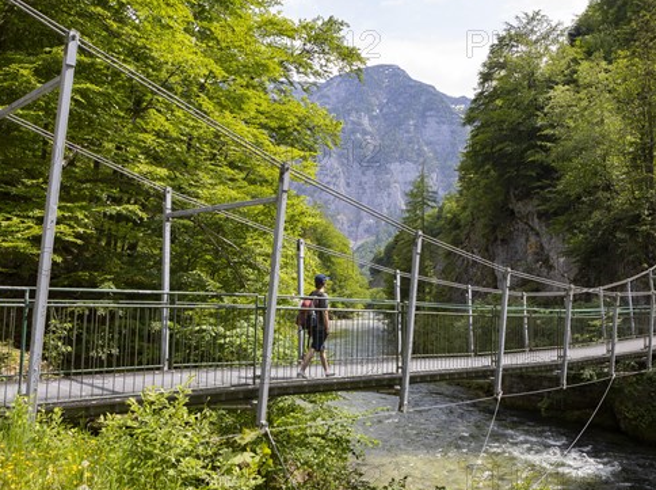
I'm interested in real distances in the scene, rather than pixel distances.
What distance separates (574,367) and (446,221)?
33632 mm

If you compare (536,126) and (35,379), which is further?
(536,126)

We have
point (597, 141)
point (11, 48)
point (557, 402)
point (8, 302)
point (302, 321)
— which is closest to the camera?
point (8, 302)

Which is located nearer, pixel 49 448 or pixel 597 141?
pixel 49 448

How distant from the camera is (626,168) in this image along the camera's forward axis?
20393mm

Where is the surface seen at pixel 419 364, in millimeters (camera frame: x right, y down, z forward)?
(1322, 1719, 8428)

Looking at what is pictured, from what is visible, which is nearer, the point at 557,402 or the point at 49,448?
the point at 49,448

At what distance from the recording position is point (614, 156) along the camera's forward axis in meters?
20.8

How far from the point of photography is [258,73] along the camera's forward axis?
37.3 feet

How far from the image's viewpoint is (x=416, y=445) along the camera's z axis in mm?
13161

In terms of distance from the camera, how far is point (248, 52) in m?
11.2

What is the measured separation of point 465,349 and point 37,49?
8923 millimetres

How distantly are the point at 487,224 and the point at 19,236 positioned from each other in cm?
2636

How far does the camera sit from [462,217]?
3502 centimetres

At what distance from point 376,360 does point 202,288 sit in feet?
11.7

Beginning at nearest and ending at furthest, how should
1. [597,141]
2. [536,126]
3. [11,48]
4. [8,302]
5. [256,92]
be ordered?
[8,302], [11,48], [256,92], [597,141], [536,126]

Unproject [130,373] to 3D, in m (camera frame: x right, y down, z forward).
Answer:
(-2.35, 1.53, 6.95)

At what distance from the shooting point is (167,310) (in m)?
7.10

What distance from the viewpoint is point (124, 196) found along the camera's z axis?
9.72 metres

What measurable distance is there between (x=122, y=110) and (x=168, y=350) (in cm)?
444

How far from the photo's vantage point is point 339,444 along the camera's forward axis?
26.9 feet

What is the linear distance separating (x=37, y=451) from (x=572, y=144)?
70.8 feet

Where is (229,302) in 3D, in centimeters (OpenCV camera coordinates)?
(-165, 95, 973)
